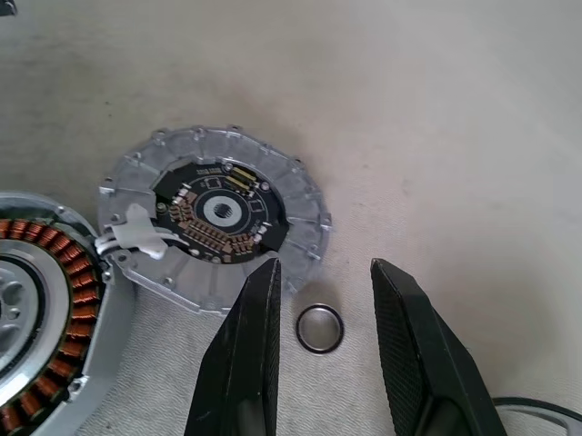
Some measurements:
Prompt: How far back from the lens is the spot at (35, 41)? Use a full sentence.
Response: The spot at (35, 41) sits 20.6 centimetres from the camera.

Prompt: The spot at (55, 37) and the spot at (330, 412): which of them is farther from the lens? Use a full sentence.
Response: Of the spot at (55, 37) and the spot at (330, 412), the more remote from the camera is the spot at (55, 37).

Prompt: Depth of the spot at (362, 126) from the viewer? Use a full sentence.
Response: The spot at (362, 126) sits 19.2 centimetres from the camera.

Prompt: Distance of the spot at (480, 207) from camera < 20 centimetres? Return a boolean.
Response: true

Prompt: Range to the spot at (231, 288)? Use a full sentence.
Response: The spot at (231, 288) is at a depth of 12.4 centimetres.

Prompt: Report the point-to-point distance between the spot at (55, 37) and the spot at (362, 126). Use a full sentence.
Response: A string stretched from the spot at (55, 37) to the spot at (362, 126) would measure 18.7 centimetres.

